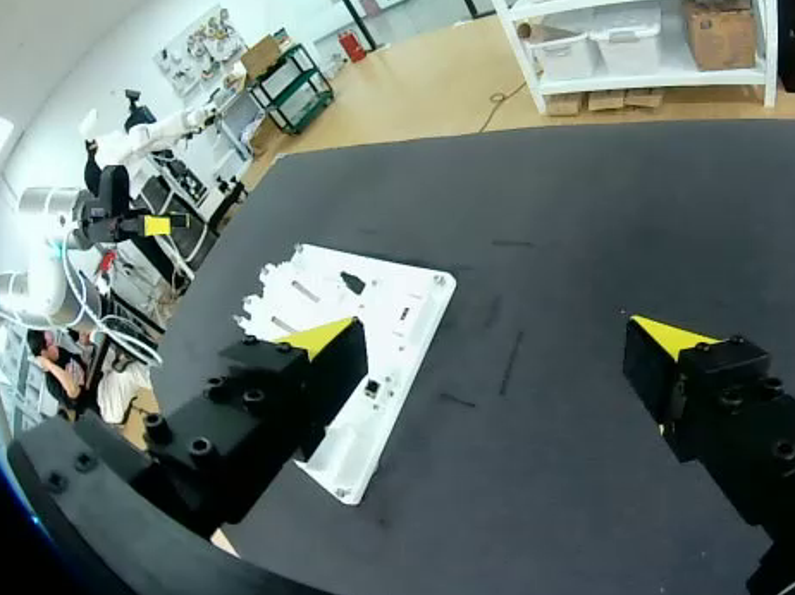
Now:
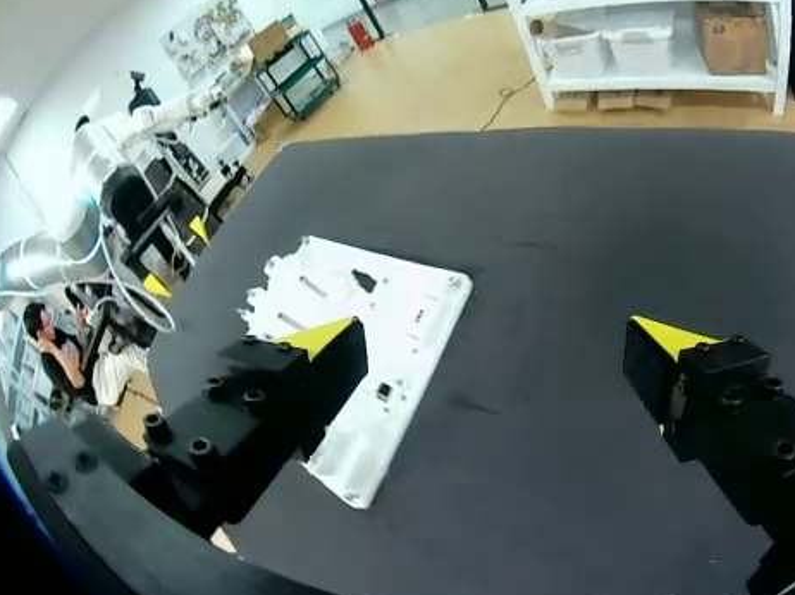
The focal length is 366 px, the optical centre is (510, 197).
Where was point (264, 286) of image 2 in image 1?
[259, 293]
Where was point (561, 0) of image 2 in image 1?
[548, 3]
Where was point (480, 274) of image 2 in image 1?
[465, 272]
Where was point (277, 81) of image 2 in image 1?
[271, 96]
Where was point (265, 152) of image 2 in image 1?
[261, 166]
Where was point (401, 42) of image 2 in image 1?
[393, 52]
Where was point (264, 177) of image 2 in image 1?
[259, 189]
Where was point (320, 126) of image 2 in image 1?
[315, 138]
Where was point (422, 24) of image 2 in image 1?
[412, 34]
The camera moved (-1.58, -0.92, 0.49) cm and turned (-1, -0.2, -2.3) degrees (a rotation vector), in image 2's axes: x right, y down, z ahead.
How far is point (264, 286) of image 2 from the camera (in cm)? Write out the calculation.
In image 1: (259, 293)
Lens distortion: too large to triangulate
Depth by eye ≈ 45.8 cm
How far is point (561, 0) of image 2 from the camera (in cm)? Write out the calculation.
In image 1: (548, 3)
Lens distortion: too large to triangulate
Depth by eye ≈ 129.3 cm
